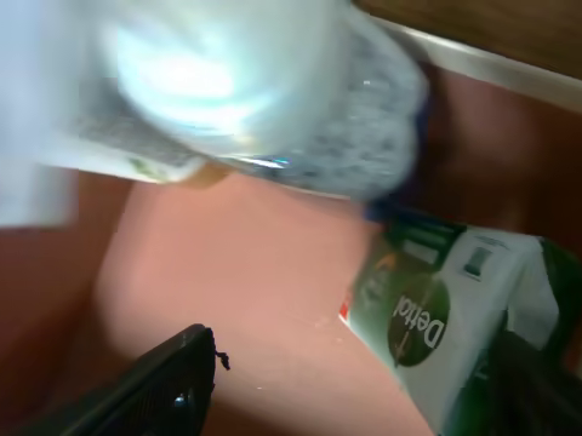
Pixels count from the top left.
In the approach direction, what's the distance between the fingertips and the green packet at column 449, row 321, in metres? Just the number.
0.010
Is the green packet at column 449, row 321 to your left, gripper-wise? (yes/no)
No.
